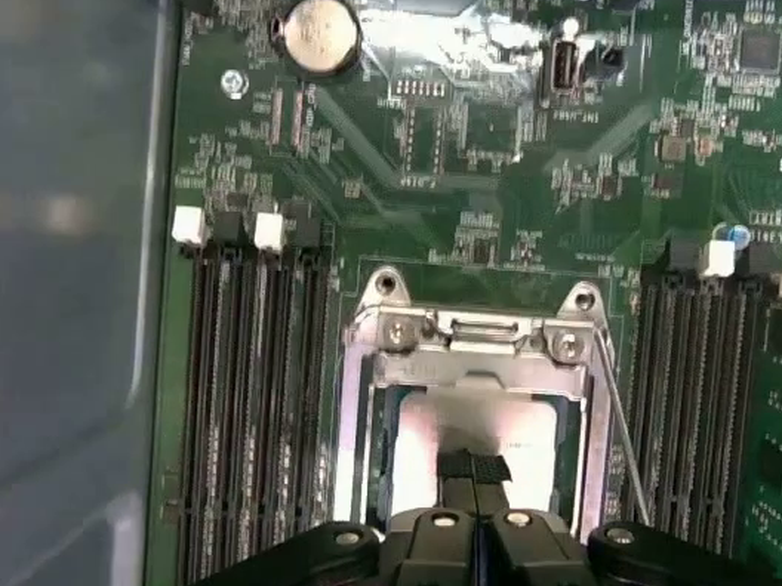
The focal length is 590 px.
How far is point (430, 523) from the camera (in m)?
0.115
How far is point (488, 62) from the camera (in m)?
0.166
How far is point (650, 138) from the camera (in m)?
0.167
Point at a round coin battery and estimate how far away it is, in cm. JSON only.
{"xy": [317, 33], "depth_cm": 15.9}
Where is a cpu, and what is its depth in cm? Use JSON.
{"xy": [526, 429], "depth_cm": 16.1}
